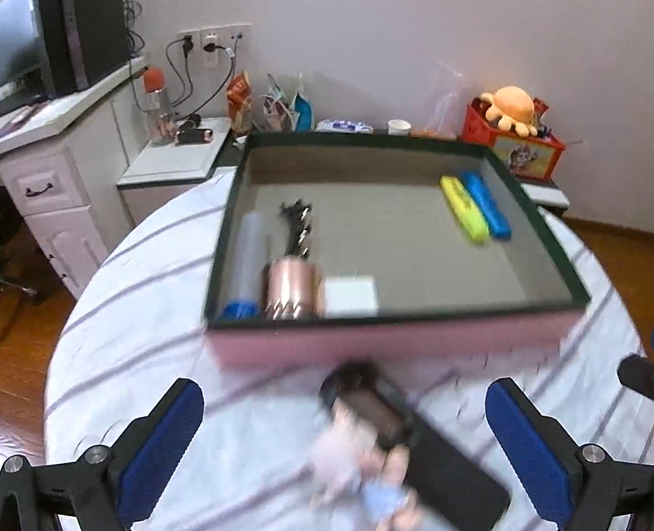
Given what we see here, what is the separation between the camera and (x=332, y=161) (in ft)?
1.196

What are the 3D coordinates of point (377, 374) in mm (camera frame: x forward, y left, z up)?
(215, -33, -72)

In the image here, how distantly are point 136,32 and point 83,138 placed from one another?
50.9 cm

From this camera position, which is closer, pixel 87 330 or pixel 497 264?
pixel 87 330

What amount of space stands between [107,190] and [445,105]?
1.068 meters

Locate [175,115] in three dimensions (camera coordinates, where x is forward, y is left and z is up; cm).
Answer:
(106.8, 55.0, 54.4)

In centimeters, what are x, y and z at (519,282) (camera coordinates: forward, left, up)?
(28.7, -18.0, -1.4)

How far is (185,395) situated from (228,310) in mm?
133

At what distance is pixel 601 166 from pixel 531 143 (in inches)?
26.91

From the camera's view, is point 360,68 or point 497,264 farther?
point 360,68

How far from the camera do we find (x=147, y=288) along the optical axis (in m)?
0.266

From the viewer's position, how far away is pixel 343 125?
1.101 m

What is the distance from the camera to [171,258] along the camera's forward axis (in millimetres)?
290

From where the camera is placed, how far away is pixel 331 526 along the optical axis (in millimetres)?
156

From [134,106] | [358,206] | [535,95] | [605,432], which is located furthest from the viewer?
[535,95]

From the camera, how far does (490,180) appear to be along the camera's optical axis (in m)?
0.359

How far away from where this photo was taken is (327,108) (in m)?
1.104

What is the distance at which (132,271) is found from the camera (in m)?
0.277

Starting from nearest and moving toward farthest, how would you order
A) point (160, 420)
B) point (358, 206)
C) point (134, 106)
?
point (160, 420) → point (358, 206) → point (134, 106)

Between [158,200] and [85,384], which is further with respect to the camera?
[158,200]

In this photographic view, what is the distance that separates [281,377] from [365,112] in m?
1.094

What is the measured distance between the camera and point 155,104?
2.898 ft

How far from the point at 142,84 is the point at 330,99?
2.093ft
